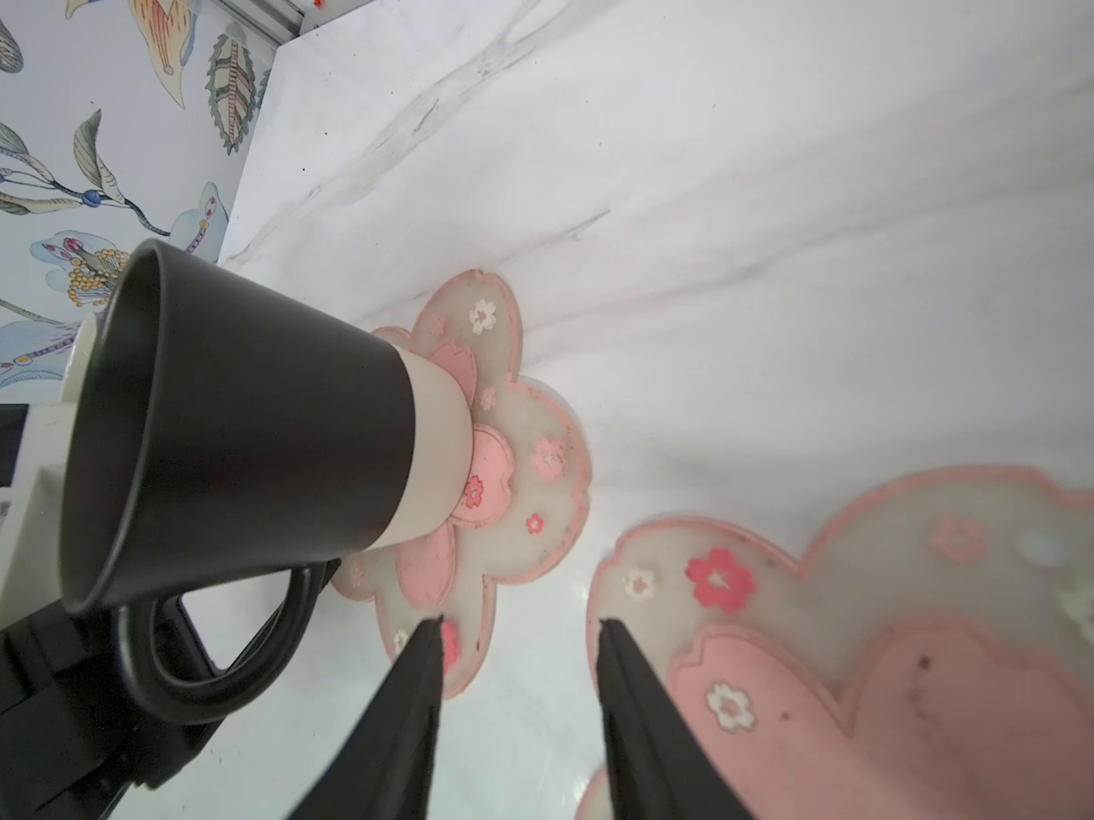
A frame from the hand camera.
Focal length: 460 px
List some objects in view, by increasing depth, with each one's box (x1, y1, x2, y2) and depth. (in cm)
black mug: [59, 241, 472, 724], 9.5 cm
pink flower coaster: [332, 271, 591, 698], 15.3 cm

